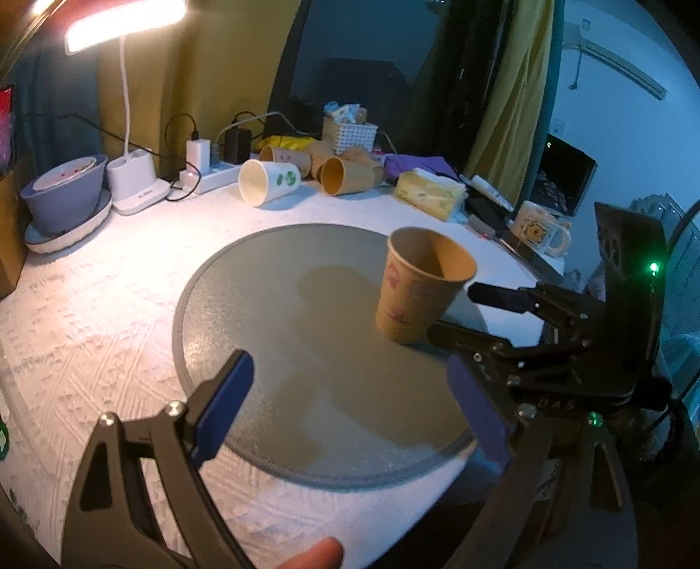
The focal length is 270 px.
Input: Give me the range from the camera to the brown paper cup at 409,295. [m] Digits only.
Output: 0.188
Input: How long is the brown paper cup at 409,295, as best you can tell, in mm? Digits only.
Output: 99
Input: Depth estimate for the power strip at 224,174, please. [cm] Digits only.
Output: 40.5
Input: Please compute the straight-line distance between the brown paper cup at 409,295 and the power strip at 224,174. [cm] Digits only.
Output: 39.2
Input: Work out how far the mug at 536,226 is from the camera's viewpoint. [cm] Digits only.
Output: 43.3
